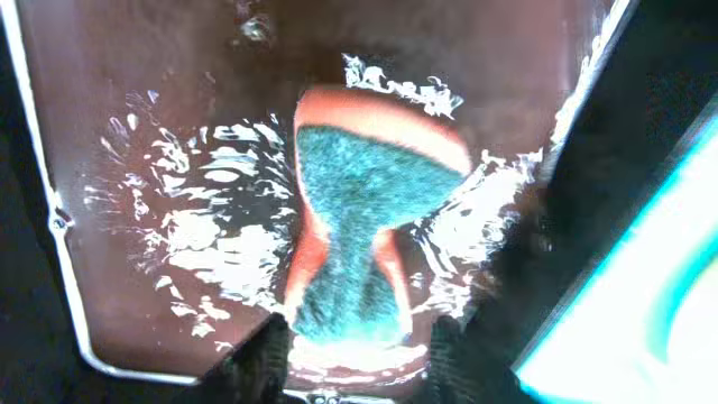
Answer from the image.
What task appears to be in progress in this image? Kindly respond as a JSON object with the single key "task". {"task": "wiping a tray with a sponge"}
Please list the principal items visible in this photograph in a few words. Sponge, brown tray, gripper fingers, white-and-turquoise object
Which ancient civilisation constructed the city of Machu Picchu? The Inca civilisation
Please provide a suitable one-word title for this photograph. Cleaning
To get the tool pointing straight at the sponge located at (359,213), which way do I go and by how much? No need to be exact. 0 in right; 1 in up
